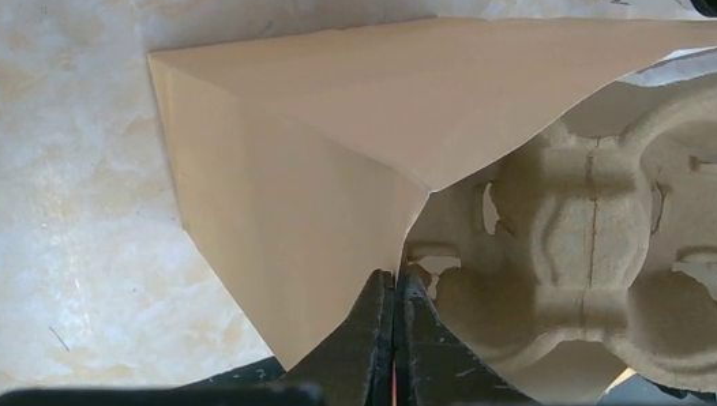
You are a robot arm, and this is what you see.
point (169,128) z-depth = 34 centimetres.
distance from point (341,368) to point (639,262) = 14 centimetres.
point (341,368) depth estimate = 9 centimetres.
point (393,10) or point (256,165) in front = Point (256,165).
